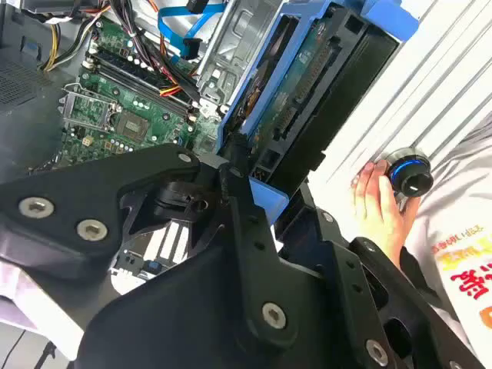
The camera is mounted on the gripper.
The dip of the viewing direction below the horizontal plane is 58°.
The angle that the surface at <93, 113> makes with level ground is 2°.
